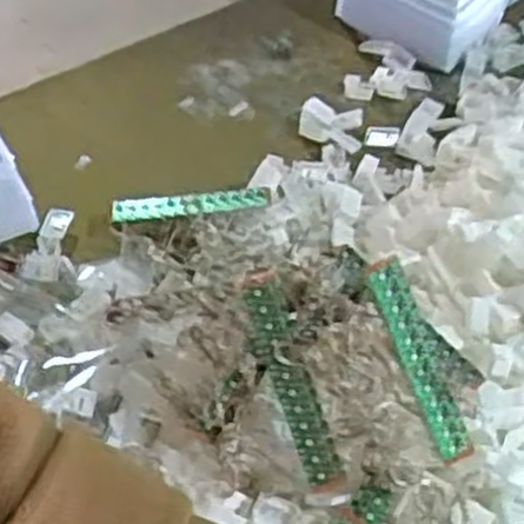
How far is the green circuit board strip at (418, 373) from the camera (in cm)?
51.1
